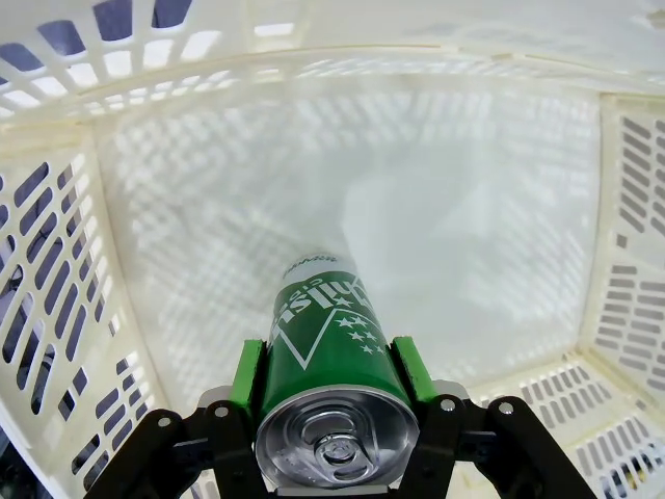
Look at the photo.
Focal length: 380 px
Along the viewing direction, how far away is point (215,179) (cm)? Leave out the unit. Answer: 19.9
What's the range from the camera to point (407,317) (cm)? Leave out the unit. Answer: 25.0
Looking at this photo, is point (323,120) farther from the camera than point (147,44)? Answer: yep
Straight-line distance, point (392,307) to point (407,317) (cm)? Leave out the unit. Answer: 1.5
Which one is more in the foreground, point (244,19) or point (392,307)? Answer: point (244,19)
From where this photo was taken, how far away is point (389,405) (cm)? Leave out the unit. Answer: 10.4
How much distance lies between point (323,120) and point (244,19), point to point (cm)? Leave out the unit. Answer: 13.3
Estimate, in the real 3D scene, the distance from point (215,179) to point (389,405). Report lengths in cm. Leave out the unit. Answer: 15.2
